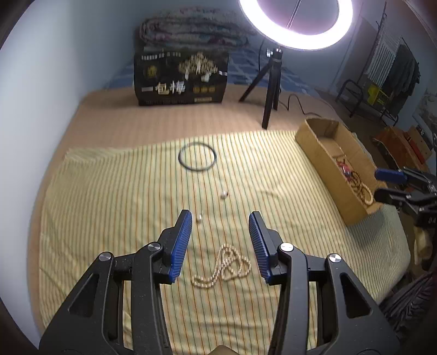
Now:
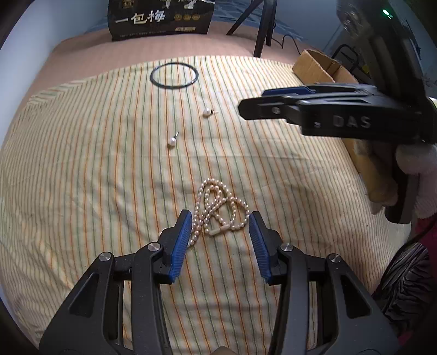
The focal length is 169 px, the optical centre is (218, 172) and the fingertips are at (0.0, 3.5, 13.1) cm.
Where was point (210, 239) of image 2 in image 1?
[224, 283]
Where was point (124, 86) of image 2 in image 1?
[158, 165]
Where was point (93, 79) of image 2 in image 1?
[130, 151]
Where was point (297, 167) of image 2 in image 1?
[288, 233]
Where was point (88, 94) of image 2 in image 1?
[127, 167]
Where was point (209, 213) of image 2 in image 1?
[224, 266]
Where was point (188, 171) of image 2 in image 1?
[210, 239]
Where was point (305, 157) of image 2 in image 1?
[297, 223]
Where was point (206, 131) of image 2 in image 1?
[223, 210]
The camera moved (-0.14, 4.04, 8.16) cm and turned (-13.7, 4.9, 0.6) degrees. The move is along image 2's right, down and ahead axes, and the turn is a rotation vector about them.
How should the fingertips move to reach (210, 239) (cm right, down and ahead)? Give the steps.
Match in image 1: (224, 283)
Lens distortion: too large to triangulate
Estimated depth ≈ 13.7 cm
Right of the camera ≈ -0.8 cm
Down from the camera ≈ 5.7 cm
Offset = (right, down, depth) - fingertips = (-0.8, 5.7, 13.7) - (0.0, 3.5, 13.1) = (-0.8, 2.2, 0.6) cm
Between the fingers? no
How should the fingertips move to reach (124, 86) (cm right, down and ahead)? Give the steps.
Match in image 1: (158, 165)
Lens distortion: too large to triangulate
Estimated depth ≈ 18.2 cm
Right of the camera ≈ -13.0 cm
Down from the camera ≈ -11.8 cm
Offset = (right, down, depth) - fingertips = (-13.0, -11.8, 18.2) - (0.0, 3.5, 13.1) = (-13.0, -15.3, 5.1) cm
Between the fingers? no
